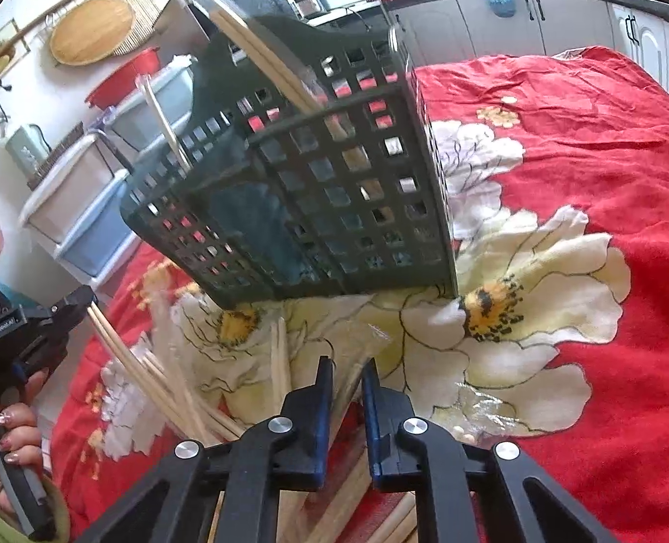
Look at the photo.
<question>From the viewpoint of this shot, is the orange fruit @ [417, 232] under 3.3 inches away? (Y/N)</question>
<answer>I don't see the orange fruit anywhere in the frame.</answer>
<question>Which one is farther, camera-wise: pixel [293, 448] or the red flowered cloth @ [595, 205]? Use a full sentence.</question>
<answer>Checking pixel [293, 448] against the red flowered cloth @ [595, 205], the farther from the camera turns out to be the red flowered cloth @ [595, 205].</answer>
<question>Where in the image do you see a black perforated utensil basket, and how far from the camera (in inches)?</question>
<answer>[309, 195], 4.7 inches</answer>
